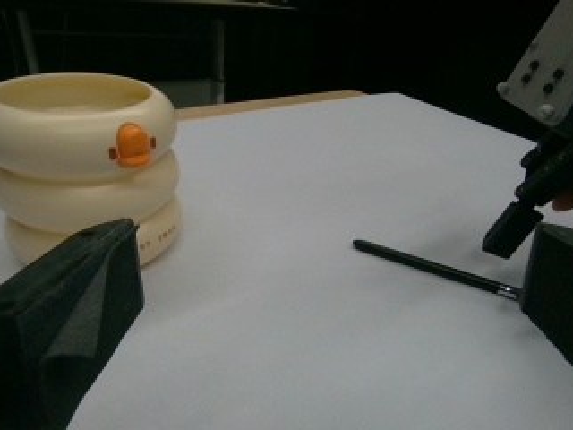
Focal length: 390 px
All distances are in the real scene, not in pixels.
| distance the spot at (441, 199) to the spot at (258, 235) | 192 millimeters. |
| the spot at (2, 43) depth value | 1339 millimeters. |
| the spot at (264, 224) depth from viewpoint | 301 millimeters. |
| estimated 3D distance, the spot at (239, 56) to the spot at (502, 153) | 1865 millimeters. |
